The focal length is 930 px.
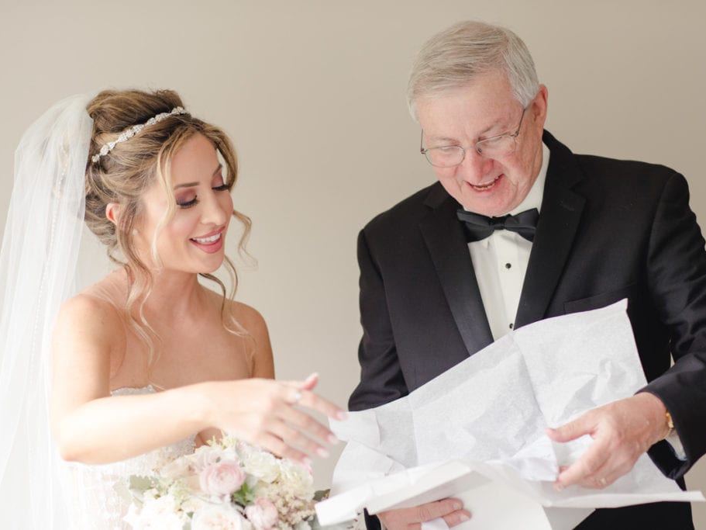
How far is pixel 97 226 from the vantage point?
2.66m

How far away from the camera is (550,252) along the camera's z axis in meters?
2.47

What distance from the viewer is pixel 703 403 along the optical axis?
2100mm

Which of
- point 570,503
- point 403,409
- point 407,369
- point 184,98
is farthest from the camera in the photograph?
point 184,98

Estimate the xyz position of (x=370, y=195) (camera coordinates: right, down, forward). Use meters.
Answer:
(0.07, -0.29, 3.82)

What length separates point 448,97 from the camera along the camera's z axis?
2.42 m

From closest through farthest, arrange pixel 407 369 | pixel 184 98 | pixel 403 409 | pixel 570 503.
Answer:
1. pixel 570 503
2. pixel 403 409
3. pixel 407 369
4. pixel 184 98

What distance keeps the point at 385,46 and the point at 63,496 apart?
2185 millimetres

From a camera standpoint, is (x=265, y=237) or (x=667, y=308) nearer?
(x=667, y=308)

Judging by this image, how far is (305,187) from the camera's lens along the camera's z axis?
12.4ft

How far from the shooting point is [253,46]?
3733 mm

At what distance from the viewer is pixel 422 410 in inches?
86.2

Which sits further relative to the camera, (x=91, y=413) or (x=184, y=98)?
(x=184, y=98)

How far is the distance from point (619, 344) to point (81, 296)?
1385 mm

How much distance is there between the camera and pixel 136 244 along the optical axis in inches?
104

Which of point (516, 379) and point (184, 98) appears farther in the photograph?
point (184, 98)

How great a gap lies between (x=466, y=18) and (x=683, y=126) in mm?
984

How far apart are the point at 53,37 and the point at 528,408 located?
2484 millimetres

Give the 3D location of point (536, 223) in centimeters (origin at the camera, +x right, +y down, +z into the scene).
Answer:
(50, -11, 255)

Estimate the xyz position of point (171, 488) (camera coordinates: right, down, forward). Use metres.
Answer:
(-0.40, 0.49, 2.05)

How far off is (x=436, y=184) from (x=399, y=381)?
0.61 meters

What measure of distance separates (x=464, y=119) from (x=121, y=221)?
0.99 metres

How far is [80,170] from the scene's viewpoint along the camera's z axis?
2.54 metres
